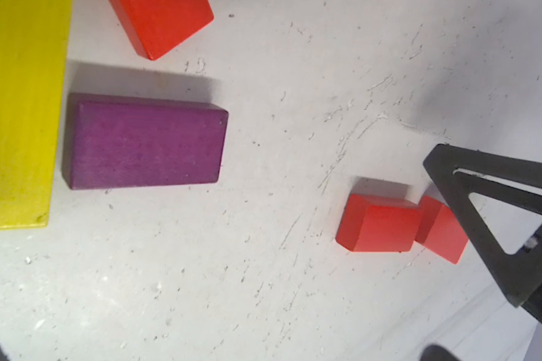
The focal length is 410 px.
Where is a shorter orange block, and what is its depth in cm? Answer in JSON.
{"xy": [379, 223], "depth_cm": 23.8}
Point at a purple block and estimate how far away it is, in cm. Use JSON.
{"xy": [143, 142], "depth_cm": 14.6}
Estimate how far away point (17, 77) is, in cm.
12.0
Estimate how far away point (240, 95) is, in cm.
17.9
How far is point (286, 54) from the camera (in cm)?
18.7
